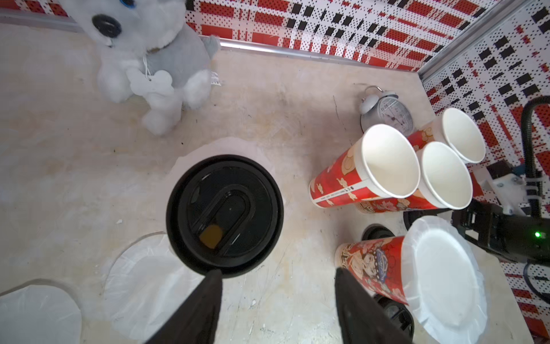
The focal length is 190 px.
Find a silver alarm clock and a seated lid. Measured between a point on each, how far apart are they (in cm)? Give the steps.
Silver alarm clock: pixel (392, 114), depth ≈ 45.1 cm
Seated lid: pixel (224, 214), depth ≈ 14.2 cm
Gap in the image plane ≈ 34.2 cm
Depth gap = 45.1 - 14.2 = 30.9 cm
Total distance = sqrt(gap in the image plane^2 + depth gap^2) = sqrt(34.2^2 + 30.9^2) = 46.1 cm
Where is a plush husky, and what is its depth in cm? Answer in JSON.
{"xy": [149, 60], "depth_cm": 23.9}
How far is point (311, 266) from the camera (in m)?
0.336
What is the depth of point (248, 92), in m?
0.408
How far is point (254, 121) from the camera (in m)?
0.391
